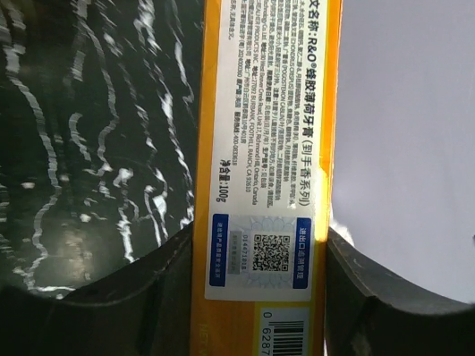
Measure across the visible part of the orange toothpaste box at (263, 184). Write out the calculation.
Actual span ≈ 4.4 cm
Opposite edges: (197, 181), (330, 188)
Span in pixels = √((330 - 197)² + (188 - 181)²) = 133 px
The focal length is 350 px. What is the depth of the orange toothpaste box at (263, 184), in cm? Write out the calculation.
Depth = focal length · actual span / span in pixels = 350 · 4.4 / 133 = 11.6 cm
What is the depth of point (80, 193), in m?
0.283
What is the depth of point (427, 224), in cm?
66.7
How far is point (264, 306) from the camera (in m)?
0.114
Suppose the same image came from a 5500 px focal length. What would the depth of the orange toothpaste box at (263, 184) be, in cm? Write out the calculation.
Depth = focal length · actual span / span in pixels = 5500 · 4.4 / 133 = 182.0 cm
